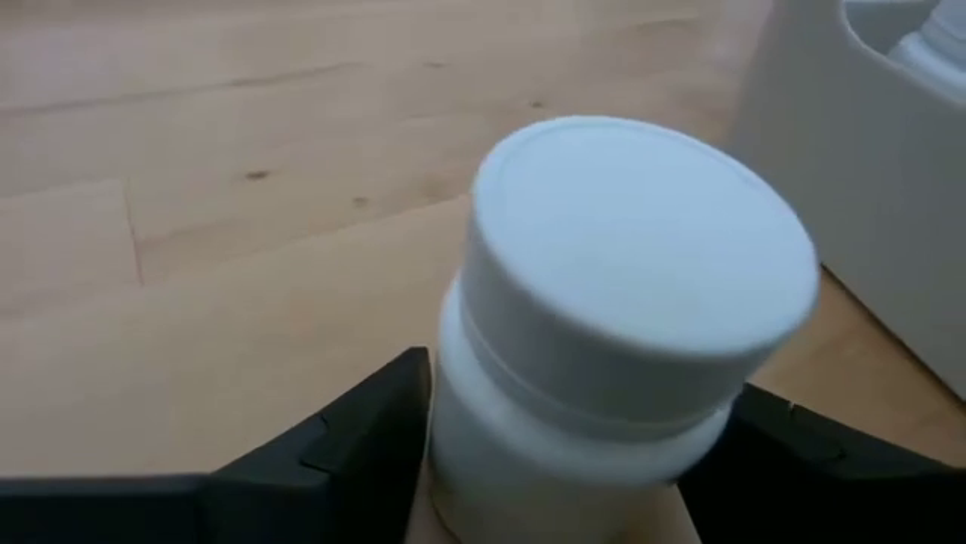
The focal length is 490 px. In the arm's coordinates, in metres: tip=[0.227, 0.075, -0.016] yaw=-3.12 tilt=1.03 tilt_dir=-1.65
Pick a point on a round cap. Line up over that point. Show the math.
Round cap: pixel (642, 250)
Going straight down, the gripper lands at: (532, 362)
Offset right in the picture ≈ -0.001 m
Offset up in the picture ≈ -0.016 m (as if seen from straight overhead; perspective puts the point's pixel above the landing spot)
Picture right, in the arm's axes = (cos(yaw), sin(yaw)) = (cos(-3.12), sin(-3.12)) = (-1.000, -0.022)
Picture up, in the arm's axes = (-sin(yaw), cos(yaw)) = (0.022, -1.000)
Move = offset right · picture right + offset up · picture up = -0.001 · (-1.000, -0.022) + (-0.016) · (0.022, -1.000) = (0.001, 0.016) m
Target = tip + move = (0.227, 0.075) + (0.001, 0.016) = (0.228, 0.091) m
Length of the move = √(0.001² + 0.016²) = 0.016 m
Already lined up (within 0.02 m)? 0.016 < 0.02, so yes
